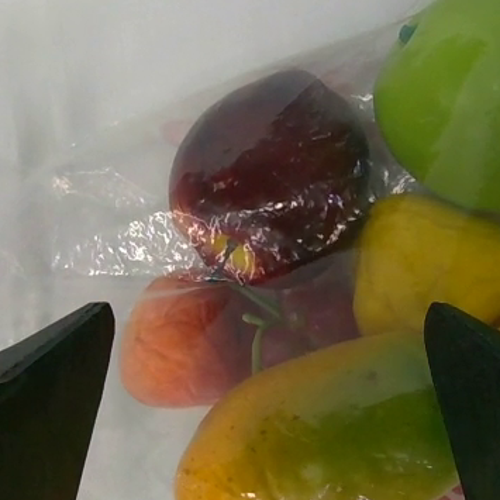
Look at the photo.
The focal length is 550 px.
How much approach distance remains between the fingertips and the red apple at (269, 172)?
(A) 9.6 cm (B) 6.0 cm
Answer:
B
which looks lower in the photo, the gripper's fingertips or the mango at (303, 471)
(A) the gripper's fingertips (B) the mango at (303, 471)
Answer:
B
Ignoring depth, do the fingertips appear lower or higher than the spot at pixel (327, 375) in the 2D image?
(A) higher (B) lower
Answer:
A
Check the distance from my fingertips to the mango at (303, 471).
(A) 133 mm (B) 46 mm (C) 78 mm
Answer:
B
